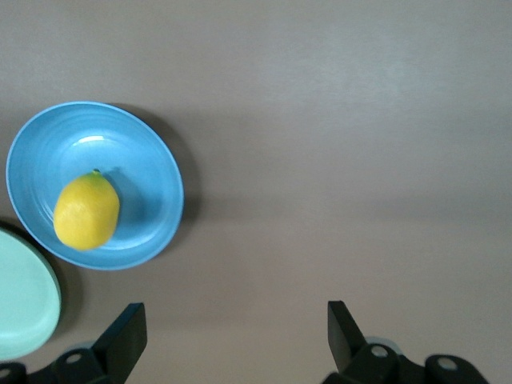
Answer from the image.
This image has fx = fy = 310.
**Seen from the wrist camera, if the lemon were carried over to a box held by the gripper, which way would the lemon move, left or right?**
Right.

**Which side of the lemon do I nudge, left or right, so it ends up closer to the middle of the image?**
Left.

